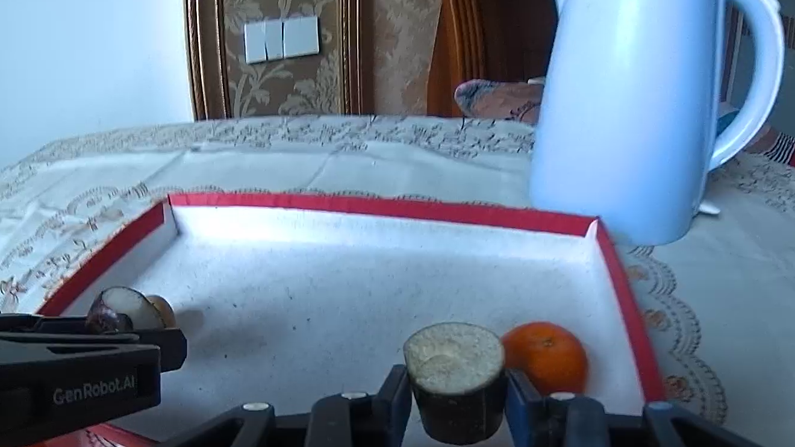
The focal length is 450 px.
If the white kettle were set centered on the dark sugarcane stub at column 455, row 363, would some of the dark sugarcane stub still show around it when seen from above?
no
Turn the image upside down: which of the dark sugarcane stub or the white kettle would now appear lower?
the white kettle
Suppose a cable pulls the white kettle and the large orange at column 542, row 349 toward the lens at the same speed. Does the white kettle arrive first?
no
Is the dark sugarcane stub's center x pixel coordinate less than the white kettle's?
yes
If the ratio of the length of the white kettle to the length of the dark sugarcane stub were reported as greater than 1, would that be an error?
no
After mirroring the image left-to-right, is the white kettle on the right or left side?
left
